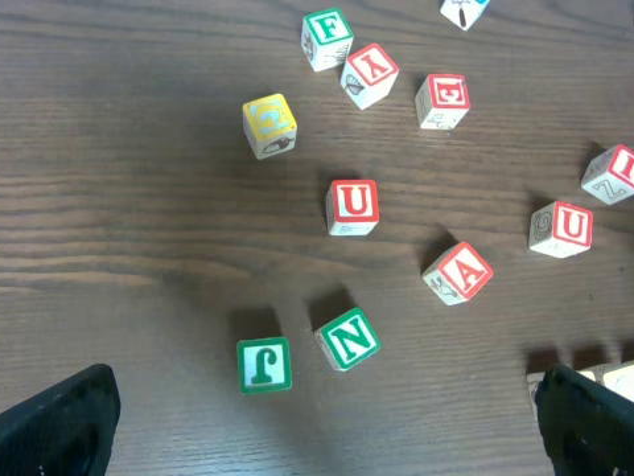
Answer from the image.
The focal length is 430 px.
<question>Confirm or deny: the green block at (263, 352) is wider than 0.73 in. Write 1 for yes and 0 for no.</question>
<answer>1</answer>
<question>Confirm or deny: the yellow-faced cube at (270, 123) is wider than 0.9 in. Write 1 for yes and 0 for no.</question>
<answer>1</answer>
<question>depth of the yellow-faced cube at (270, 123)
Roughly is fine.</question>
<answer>12 in.</answer>
